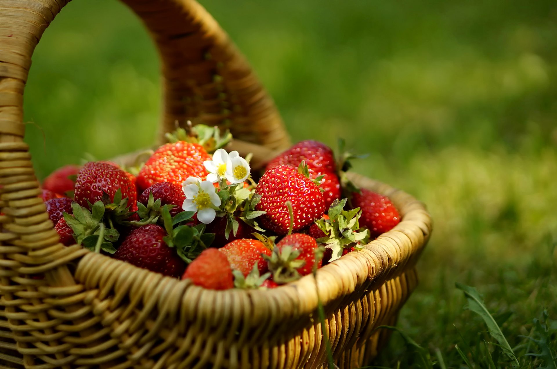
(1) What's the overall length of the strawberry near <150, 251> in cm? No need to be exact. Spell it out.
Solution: Three centimetres
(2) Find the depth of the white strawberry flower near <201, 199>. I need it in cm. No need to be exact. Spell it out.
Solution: Forty centimetres
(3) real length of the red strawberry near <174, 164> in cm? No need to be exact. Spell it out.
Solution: Four centimetres
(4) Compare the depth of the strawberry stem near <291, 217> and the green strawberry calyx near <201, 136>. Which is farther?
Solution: The green strawberry calyx
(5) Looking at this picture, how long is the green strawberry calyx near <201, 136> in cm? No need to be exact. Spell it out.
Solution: Four centimetres
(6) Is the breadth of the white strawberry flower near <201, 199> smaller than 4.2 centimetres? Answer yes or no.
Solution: Yes
